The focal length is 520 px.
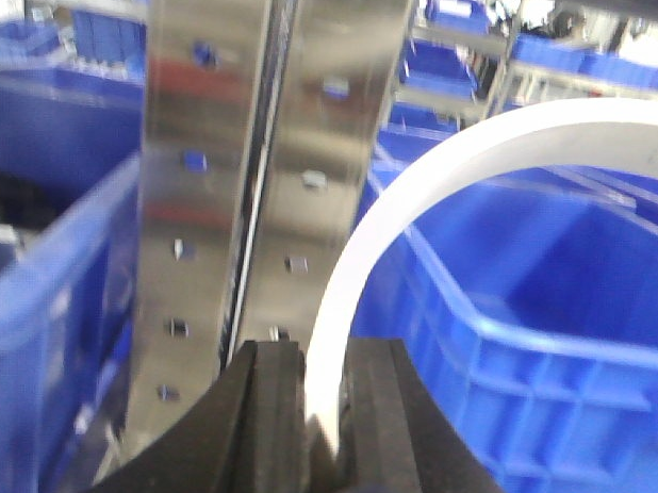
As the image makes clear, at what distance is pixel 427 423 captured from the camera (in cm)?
8.5

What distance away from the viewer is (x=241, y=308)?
0.950ft

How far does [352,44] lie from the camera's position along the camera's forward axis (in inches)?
8.93

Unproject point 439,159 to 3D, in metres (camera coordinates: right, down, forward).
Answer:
(0.023, -0.019, 0.112)

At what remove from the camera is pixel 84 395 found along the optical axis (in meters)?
0.346

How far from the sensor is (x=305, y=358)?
10.6 centimetres

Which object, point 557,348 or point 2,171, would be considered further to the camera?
point 2,171

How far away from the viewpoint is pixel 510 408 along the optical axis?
0.286 m

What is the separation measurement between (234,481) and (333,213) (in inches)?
7.78

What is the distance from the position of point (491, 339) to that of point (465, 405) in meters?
0.043

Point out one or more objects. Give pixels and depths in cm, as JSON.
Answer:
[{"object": "blue bin", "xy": [538, 344], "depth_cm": 26.8}, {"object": "white PVC pipe", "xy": [410, 204], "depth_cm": 11.0}]

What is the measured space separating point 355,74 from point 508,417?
0.196 meters

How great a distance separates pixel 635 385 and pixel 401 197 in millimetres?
239

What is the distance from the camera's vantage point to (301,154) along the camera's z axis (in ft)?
0.820

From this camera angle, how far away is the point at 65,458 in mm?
312

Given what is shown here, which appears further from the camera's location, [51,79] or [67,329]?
[51,79]

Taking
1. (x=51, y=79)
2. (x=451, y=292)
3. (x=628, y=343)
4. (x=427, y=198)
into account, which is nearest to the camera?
(x=427, y=198)

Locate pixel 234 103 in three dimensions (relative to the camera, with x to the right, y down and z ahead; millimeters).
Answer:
(-42, -64, 231)
